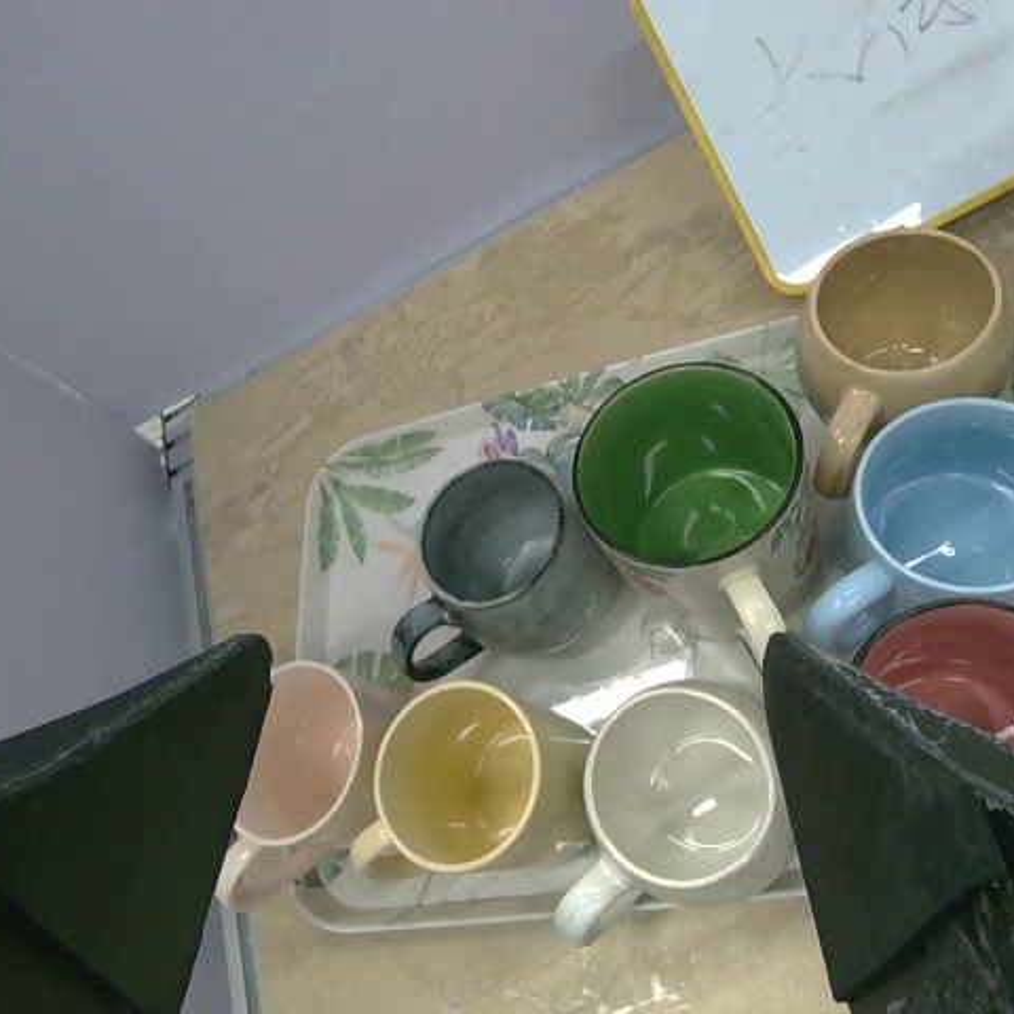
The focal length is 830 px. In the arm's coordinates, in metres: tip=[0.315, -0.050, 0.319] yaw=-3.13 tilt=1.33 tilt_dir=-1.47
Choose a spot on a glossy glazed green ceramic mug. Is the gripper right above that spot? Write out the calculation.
Glossy glazed green ceramic mug: pixel (691, 486)
Spot straight below the gripper: (755, 832)
Error right in the picture ≈ -0.010 m
Error up in the picture ≈ 0.174 m
Picture right, in the arm's axes = (cos(yaw), sin(yaw)) = (cos(-3.13), sin(-3.13)) = (-1.000, -0.012)
Picture up, in the arm's axes = (-sin(yaw), cos(yaw)) = (0.012, -1.000)
Move = error right * picture right + error up * picture up = -0.010 * (-1.000, -0.012) + 0.174 * (0.012, -1.000) = (0.012, -0.174) m
Goal = tip + move = (0.315, -0.050) + (0.012, -0.174) = (0.327, -0.224) m
Length of the move = sqrt(0.012^2 + (-0.174)^2) = 0.174 m
Lined up (within 0.02 m)? 0.174 >= 0.02, so no
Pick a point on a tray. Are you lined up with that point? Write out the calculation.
Tray: pixel (368, 495)
Spot straight below the gripper: (755, 832)
Error right in the picture ≈ -0.234 m
Error up in the picture ≈ 0.228 m
Picture right, in the arm's axes = (cos(yaw), sin(yaw)) = (cos(-3.13), sin(-3.13)) = (-1.000, -0.012)
Picture up, in the arm's axes = (-sin(yaw), cos(yaw)) = (0.012, -1.000)
Move = error right * picture right + error up * picture up = -0.234 * (-1.000, -0.012) + 0.228 * (0.012, -1.000) = (0.237, -0.225) m
Goal = tip + move = (0.315, -0.050) + (0.237, -0.225) = (0.552, -0.275) m
Length of the move = sqrt(0.237^2 + (-0.225)^2) = 0.327 m
Lined up (within 0.02 m)? 0.327 >= 0.02, so no
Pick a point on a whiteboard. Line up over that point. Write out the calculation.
Whiteboard: pixel (848, 117)
Spot straight below the gripper: (755, 832)
Error right in the picture ≈ 0.108 m
Error up in the picture ≈ 0.371 m
Picture right, in the arm's axes = (cos(yaw), sin(yaw)) = (cos(-3.13), sin(-3.13)) = (-1.000, -0.012)
Picture up, in the arm's axes = (-sin(yaw), cos(yaw)) = (0.012, -1.000)
Move = error right * picture right + error up * picture up = 0.108 * (-1.000, -0.012) + 0.371 * (0.012, -1.000) = (-0.104, -0.372) m
Goal = tip + move = (0.315, -0.050) + (-0.104, -0.372) = (0.211, -0.422) m
Length of the move = sqrt((-0.104)^2 + (-0.372)^2) = 0.386 m
Lined up already (within 0.02 m)? 0.386 >= 0.02, so no
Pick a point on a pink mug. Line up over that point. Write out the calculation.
Pink mug: pixel (307, 801)
Spot straight below the gripper: (755, 832)
Error right in the picture ≈ -0.226 m
Error up in the picture ≈ 0.022 m
Picture right, in the arm's axes = (cos(yaw), sin(yaw)) = (cos(-3.13), sin(-3.13)) = (-1.000, -0.012)
Picture up, in the arm's axes = (-sin(yaw), cos(yaw)) = (0.012, -1.000)
Move = error right * picture right + error up * picture up = -0.226 * (-1.000, -0.012) + 0.022 * (0.012, -1.000) = (0.226, -0.019) m
Goal = tip + move = (0.315, -0.050) + (0.226, -0.019) = (0.541, -0.069) m
Length of the move = sqrt(0.226^2 + (-0.019)^2) = 0.227 m
Lined up already (within 0.02 m)? 0.227 >= 0.02, so no
